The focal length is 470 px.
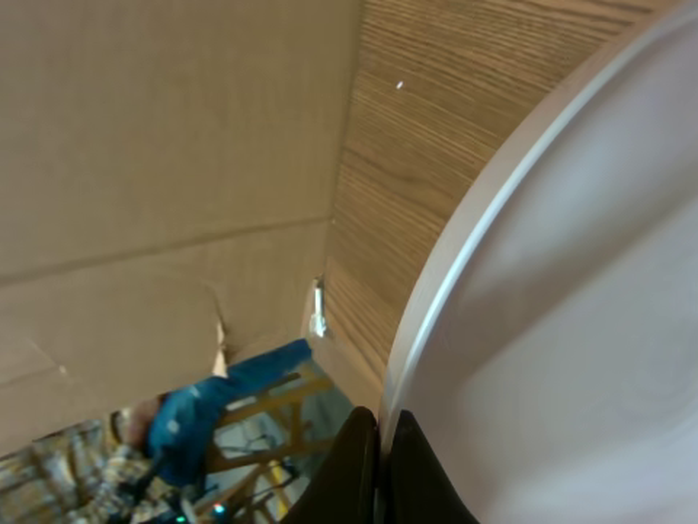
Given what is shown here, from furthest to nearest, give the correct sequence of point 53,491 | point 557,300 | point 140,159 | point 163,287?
point 53,491
point 163,287
point 140,159
point 557,300

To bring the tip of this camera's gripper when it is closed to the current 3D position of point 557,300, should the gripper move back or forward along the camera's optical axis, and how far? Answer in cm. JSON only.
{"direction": "forward", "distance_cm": 2.7}

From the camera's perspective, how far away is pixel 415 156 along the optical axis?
34.7 cm

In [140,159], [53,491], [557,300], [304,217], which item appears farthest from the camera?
[53,491]

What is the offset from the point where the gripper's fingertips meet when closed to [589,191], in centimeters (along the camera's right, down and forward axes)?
(5.0, -5.1, 1.2)

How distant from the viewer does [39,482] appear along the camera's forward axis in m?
1.56

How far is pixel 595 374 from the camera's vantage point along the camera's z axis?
135mm

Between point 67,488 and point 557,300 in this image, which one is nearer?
point 557,300

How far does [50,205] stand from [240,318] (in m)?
0.19

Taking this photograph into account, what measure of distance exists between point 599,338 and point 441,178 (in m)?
0.22

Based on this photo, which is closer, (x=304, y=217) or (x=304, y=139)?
(x=304, y=139)

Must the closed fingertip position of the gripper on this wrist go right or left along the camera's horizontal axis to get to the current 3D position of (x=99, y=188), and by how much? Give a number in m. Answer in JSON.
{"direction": "left", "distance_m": 0.163}

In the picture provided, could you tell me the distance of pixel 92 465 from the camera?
63.57 inches

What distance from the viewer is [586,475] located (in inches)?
5.73

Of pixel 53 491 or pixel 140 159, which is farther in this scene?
pixel 53 491

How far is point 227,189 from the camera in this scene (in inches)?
14.38

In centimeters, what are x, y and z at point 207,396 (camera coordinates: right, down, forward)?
(-49.9, 47.7, 170.8)

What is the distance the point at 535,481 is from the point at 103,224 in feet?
0.98

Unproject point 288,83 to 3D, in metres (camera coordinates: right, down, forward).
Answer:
(-0.044, -0.130, 0.350)

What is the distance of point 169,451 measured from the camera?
1.52m

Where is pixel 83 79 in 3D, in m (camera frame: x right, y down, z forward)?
(-0.149, -0.103, 0.275)

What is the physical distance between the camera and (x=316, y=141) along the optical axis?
392 mm

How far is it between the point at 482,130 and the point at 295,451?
2101 millimetres

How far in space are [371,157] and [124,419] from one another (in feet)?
5.37

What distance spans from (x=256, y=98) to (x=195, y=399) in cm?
158.3

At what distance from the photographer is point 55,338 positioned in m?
0.34

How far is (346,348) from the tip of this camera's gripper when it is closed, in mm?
388
